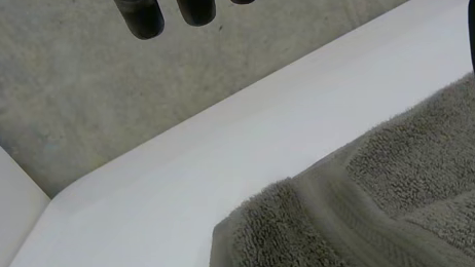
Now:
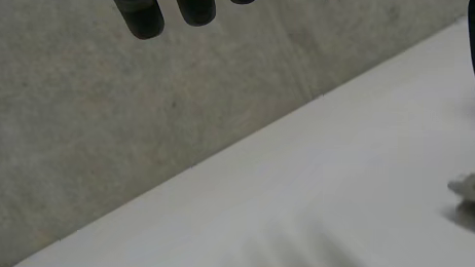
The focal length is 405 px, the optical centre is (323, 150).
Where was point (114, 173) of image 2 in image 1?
[162, 95]
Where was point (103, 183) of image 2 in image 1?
[152, 105]
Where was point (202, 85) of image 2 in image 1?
[248, 7]
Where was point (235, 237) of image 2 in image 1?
[295, 147]
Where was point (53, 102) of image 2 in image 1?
[102, 20]
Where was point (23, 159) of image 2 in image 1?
[75, 79]
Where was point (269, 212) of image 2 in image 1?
[328, 123]
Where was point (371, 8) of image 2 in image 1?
out of view
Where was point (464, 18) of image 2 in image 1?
out of view
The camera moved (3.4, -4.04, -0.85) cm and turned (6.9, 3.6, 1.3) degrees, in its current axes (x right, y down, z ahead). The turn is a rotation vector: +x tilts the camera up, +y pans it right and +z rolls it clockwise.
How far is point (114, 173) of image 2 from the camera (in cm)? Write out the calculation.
In image 1: (162, 95)
Lens distortion: small
Corrected for the turn = (162, 95) rotated by (-6.9, -3.6, -1.3) degrees = (133, 147)
Disparity in y = 147 - 173 = -26 px
Pixels from centre = 147 - 150 = -3 px
Depth = (focal length · move down - pixels from centre · move ahead) / disparity = (405 · (-4.04) - (-3) · (-0.85)) / (-26) = (-1636.2 - 2.55) / (-26) = -1638.75 / (-26) = 63.0 cm
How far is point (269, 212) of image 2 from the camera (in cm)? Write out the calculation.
In image 1: (328, 123)
Lens distortion: small
Corrected for the turn = (328, 123) rotated by (-6.9, -3.6, -1.3) degrees = (302, 172)
Disparity in y = 172 - 212 = -40 px
Pixels from centre = 172 - 150 = 22 px
Depth = (focal length · move down - pixels from centre · move ahead) / disparity = (405 · (-4.04) - 22 · (-0.85)) / (-40) = (-1636.2 - (-18.7)) / (-40) = -1617.5 / (-40) = 40.4 cm
